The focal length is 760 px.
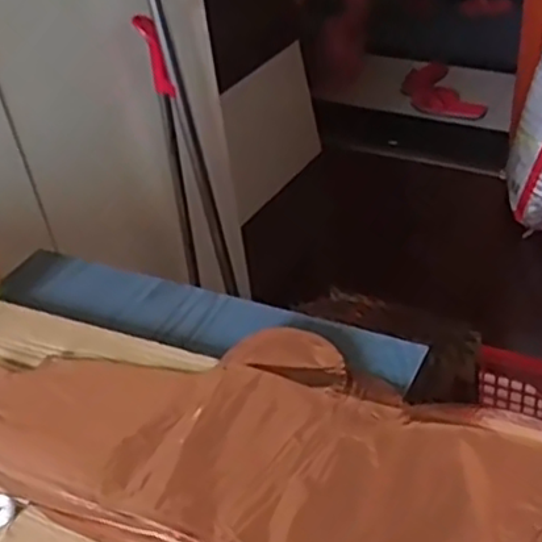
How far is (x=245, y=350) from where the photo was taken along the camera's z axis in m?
0.595

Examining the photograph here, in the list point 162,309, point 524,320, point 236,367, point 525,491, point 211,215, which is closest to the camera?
point 525,491

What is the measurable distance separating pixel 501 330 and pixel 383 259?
46.2cm

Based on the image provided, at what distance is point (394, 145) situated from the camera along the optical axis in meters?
2.476

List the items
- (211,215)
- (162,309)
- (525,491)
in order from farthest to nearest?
(211,215) > (162,309) > (525,491)

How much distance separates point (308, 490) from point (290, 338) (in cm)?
15.0

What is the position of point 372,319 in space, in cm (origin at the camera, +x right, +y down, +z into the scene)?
(13.1, 6.2, 96.7)

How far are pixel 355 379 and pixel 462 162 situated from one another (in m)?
2.018

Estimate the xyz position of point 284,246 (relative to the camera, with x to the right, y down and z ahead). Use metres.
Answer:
(0.032, -0.051, 1.658)

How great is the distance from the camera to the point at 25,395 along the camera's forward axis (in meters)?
0.578

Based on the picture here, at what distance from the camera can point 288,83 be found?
231.7 cm

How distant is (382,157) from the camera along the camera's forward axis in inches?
95.97

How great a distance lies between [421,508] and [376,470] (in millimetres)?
41

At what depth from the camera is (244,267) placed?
62.87 inches

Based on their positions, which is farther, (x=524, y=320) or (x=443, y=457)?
(x=524, y=320)

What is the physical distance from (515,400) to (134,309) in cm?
52.8

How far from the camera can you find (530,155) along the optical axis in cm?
201.7

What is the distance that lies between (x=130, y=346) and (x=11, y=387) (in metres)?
0.092

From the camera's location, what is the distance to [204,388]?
1.855ft

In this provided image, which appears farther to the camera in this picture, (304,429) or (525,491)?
(304,429)

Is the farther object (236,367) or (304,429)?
(236,367)

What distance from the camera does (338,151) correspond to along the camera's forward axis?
2474mm

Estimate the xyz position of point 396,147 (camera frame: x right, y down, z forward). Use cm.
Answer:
(40.8, -39.5, 246.8)
